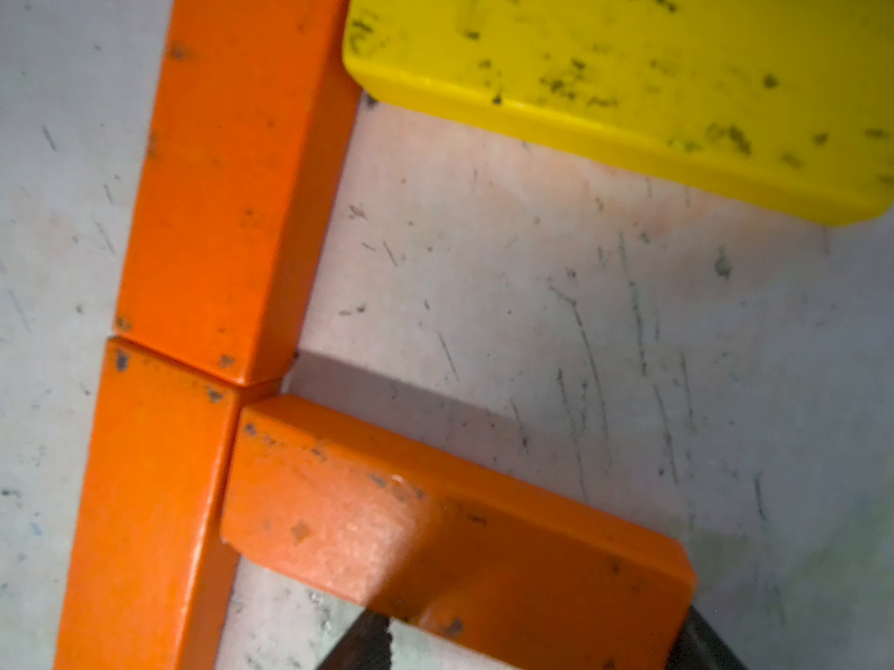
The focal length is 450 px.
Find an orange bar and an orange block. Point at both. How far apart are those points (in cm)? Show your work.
Orange bar: pixel (554, 587), depth ~ 8.3 cm
Orange block: pixel (152, 564), depth ~ 9.5 cm
Difference in the image plane ~ 8.3 cm
Depth difference = 9.5 - 8.3 = 1.2 cm
Total distance = sqrt(difference in the image plane**2 + depth difference**2) = sqrt(8.3**2 + 1.2**2) = 8.4 cm
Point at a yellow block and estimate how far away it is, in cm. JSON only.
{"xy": [732, 73], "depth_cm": 7.0}
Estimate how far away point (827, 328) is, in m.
0.086
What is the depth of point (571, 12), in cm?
7.2
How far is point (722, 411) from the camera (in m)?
0.091
